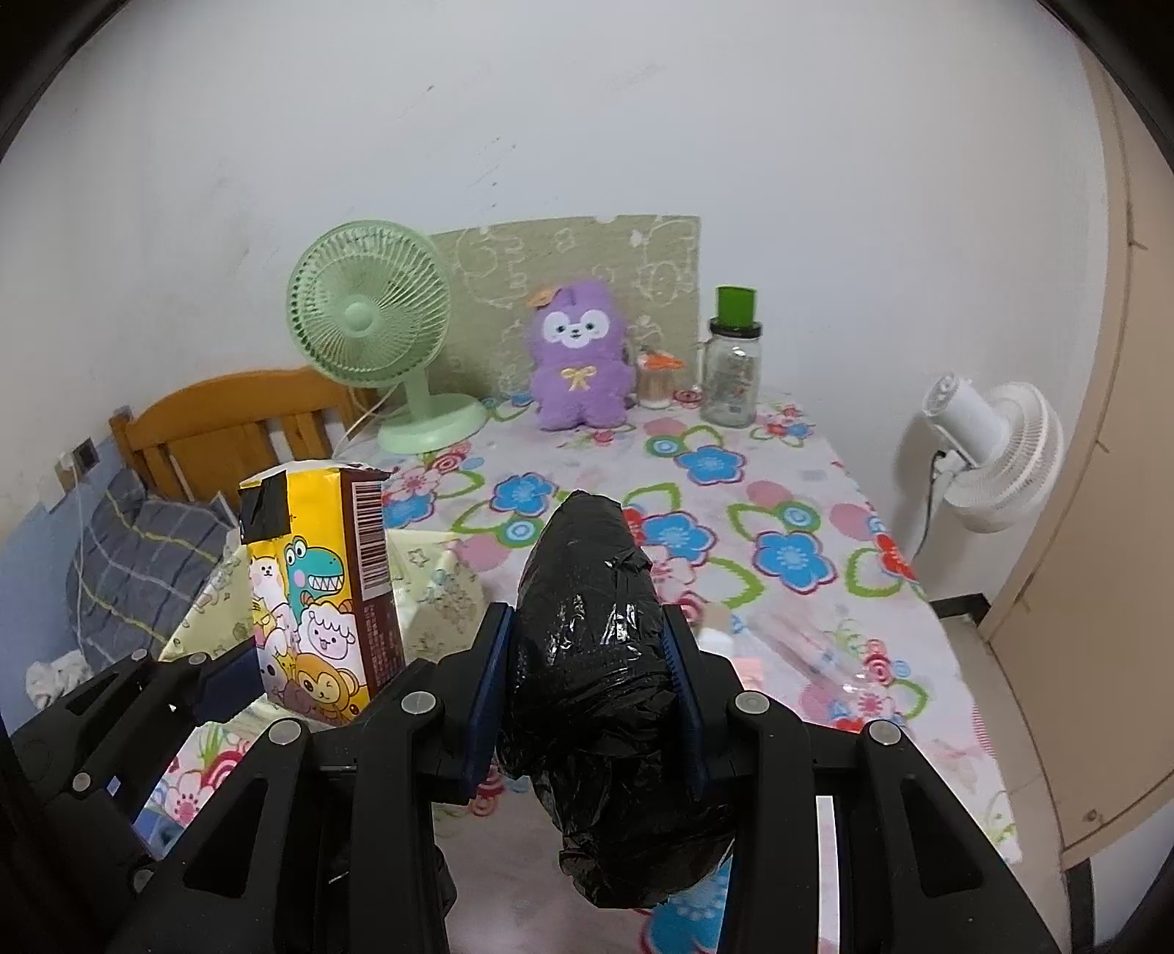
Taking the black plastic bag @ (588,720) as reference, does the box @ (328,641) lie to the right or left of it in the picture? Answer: left
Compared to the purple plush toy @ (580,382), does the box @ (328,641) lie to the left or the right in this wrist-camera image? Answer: left
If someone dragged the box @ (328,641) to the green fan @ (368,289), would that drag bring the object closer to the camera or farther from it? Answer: farther
